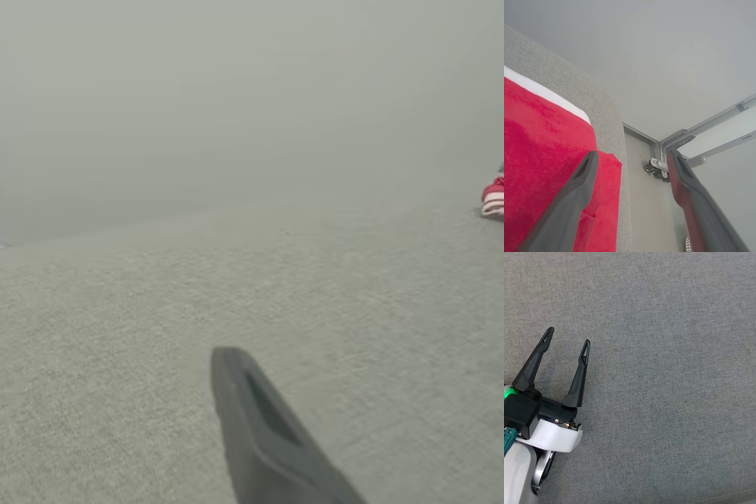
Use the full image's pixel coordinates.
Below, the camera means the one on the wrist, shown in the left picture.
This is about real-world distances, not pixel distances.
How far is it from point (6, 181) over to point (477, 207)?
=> about 43.2 cm
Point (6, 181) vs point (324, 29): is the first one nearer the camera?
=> yes
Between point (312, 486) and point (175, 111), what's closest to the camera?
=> point (312, 486)
